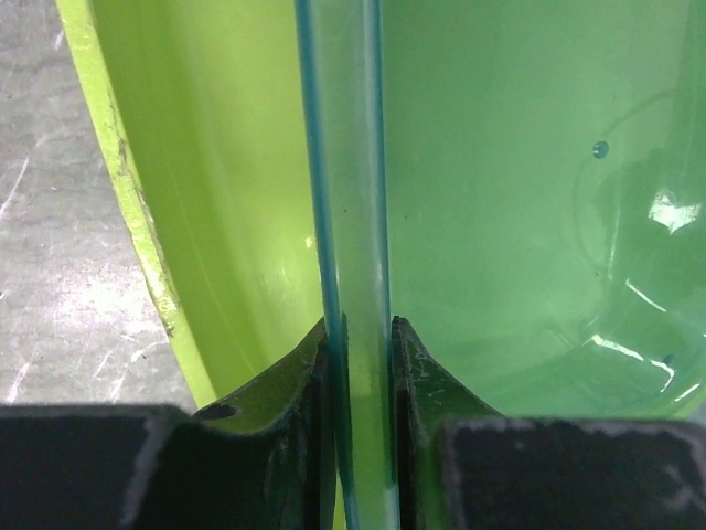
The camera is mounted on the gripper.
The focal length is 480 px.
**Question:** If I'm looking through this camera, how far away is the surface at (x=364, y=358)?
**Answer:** 11.6 centimetres

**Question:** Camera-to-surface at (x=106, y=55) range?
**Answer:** 14.6 centimetres

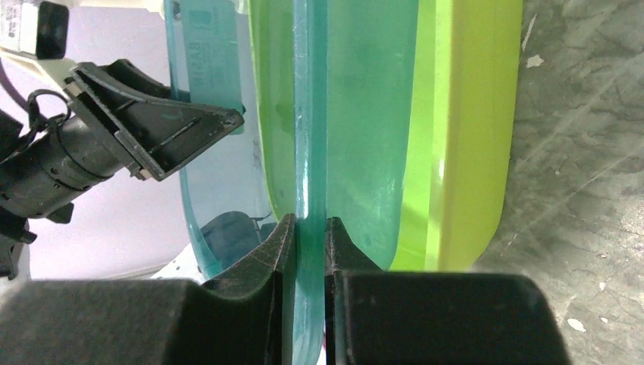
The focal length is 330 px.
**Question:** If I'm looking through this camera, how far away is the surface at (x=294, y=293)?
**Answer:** 11.5 centimetres

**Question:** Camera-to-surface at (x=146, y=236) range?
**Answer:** 68.4 centimetres

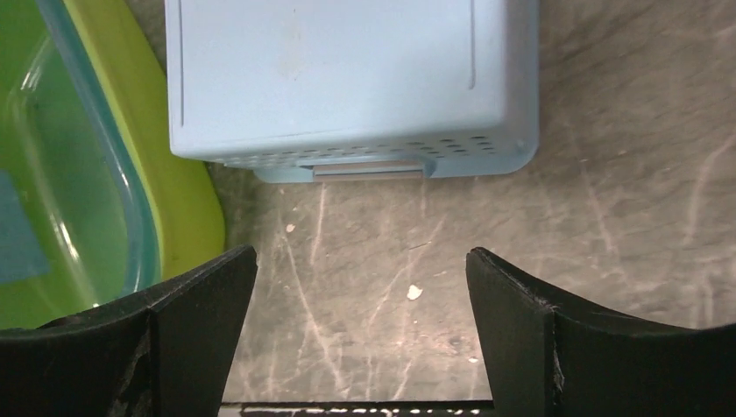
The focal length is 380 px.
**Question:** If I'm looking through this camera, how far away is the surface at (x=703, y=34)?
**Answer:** 18.1 centimetres

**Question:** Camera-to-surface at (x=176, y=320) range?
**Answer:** 9.3 centimetres

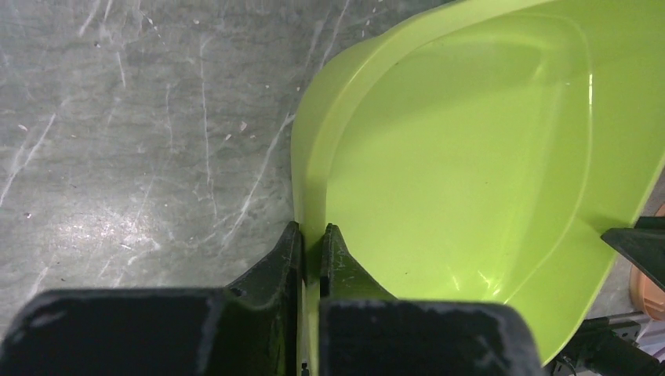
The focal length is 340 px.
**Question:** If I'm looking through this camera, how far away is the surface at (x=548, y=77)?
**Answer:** 26.0 centimetres

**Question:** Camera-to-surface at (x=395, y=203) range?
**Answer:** 25.6 centimetres

